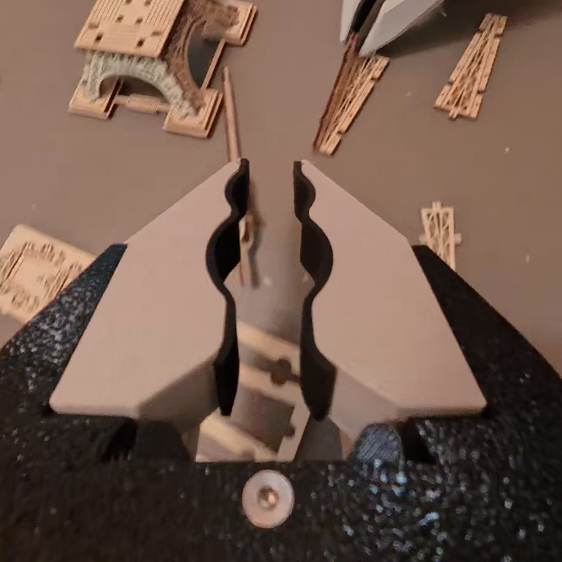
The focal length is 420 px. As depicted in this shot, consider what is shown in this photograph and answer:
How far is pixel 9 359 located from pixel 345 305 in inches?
2.33

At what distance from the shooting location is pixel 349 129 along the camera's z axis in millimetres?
194

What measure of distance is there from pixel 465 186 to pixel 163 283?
147 millimetres

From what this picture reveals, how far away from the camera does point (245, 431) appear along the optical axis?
0.177 meters

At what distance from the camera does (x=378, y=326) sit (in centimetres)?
8.0

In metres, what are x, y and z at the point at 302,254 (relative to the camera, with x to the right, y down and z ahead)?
(0.006, -0.008, 0.114)

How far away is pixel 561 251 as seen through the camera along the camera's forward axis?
172mm

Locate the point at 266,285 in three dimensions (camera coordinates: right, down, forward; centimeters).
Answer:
(-0.7, 0.0, 18.7)

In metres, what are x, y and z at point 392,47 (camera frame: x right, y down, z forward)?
(0.057, -0.119, 0.198)

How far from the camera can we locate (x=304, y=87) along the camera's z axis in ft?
0.660

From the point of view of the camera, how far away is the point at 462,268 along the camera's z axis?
177mm

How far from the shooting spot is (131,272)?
0.089 m

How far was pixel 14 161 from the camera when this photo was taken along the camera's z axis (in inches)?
8.52

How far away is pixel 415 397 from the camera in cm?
7.0
